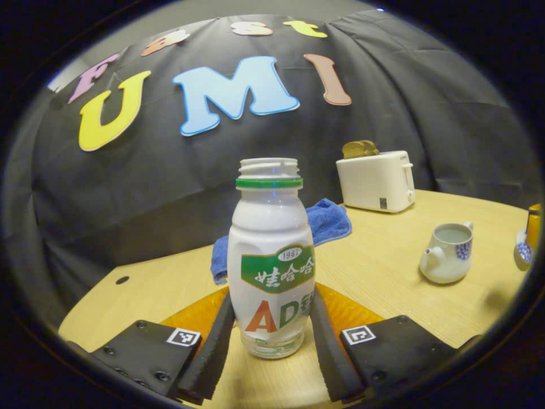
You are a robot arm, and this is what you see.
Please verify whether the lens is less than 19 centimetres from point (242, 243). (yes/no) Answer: yes
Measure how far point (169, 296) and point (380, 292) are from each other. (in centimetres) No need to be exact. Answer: 38 centimetres
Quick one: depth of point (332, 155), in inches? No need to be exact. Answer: 22 inches
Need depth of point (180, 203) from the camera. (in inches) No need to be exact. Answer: 18 inches
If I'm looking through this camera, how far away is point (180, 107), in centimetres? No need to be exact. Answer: 41 centimetres
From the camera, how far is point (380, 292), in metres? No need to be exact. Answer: 0.18 metres
